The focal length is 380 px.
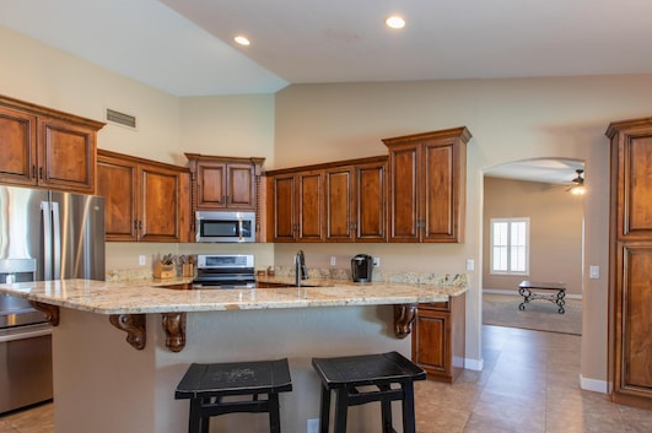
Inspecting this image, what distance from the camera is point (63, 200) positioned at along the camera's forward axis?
3277 millimetres

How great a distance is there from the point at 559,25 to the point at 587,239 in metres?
1.94

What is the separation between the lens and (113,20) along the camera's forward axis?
11.4 ft

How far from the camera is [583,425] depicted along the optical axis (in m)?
2.65

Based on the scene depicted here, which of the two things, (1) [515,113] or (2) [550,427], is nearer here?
(2) [550,427]

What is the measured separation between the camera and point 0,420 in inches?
114

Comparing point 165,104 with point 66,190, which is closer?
point 66,190

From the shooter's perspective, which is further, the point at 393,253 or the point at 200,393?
the point at 393,253

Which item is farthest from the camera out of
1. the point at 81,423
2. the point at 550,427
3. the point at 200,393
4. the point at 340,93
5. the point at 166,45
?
the point at 340,93

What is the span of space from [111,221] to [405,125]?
3.31 meters

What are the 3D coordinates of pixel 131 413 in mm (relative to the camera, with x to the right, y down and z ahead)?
(-963, 990, 1902)

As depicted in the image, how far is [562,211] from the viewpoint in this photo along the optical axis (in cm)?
882

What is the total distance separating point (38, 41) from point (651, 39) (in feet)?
17.1

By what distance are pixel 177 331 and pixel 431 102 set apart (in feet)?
11.6

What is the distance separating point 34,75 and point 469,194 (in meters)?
4.38

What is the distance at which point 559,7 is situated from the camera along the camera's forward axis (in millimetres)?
2399

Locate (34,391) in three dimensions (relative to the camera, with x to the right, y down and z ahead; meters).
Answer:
(-2.31, 1.41, 3.09)

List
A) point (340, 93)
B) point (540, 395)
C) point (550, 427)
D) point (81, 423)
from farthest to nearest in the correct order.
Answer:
point (340, 93)
point (540, 395)
point (550, 427)
point (81, 423)

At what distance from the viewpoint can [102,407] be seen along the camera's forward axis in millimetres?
2057

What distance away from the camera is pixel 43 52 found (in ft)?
12.6

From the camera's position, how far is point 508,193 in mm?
9559

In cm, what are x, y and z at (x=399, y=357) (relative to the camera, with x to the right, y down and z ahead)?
(37, 70, 182)

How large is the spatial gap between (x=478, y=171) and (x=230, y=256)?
307 cm
